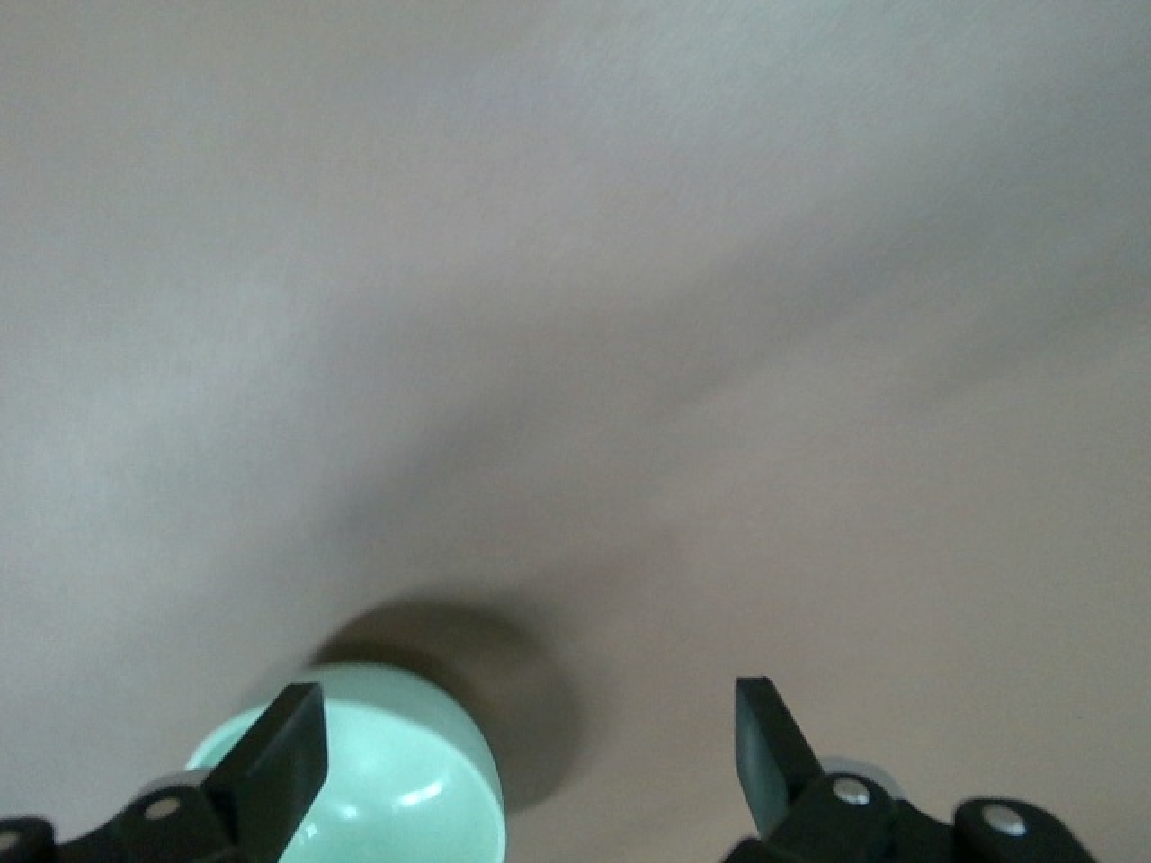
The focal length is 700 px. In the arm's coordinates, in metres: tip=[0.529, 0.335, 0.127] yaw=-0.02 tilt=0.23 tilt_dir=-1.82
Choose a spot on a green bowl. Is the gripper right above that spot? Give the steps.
Green bowl: pixel (409, 795)
Where the gripper would land: (567, 473)
Error right in the picture ≈ -0.075 m
Error up in the picture ≈ -0.156 m
Picture right, in the arm's axes = (cos(yaw), sin(yaw)) = (cos(-0.02), sin(-0.02)) = (1.000, -0.020)
Picture up, in the arm's axes = (-sin(yaw), cos(yaw)) = (0.020, 1.000)
Move = error right * picture right + error up * picture up = -0.075 * (1.000, -0.020) + (-0.156) * (0.020, 1.000) = (-0.078, -0.154) m
Target = tip + move = (0.529, 0.335) + (-0.078, -0.154) = (0.451, 0.181) m
Length of the move = sqrt((-0.078)^2 + (-0.154)^2) = 0.173 m
Lined up (within 0.02 m)? 0.173 >= 0.02, so no
